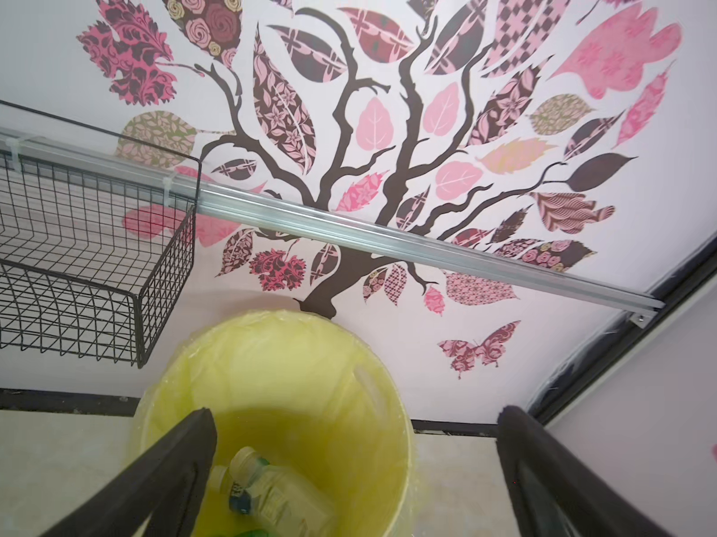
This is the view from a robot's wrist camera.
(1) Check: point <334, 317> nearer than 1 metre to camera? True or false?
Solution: true
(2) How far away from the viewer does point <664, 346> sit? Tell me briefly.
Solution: Roughly 0.60 metres from the viewpoint.
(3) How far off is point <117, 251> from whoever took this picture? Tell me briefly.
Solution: Depth: 0.40 metres.
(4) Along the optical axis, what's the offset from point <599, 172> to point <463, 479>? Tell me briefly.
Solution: It's 0.21 metres deeper.
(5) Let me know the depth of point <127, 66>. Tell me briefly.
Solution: Estimated at 0.29 metres.
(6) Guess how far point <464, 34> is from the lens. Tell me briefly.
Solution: I'd estimate 0.31 metres.
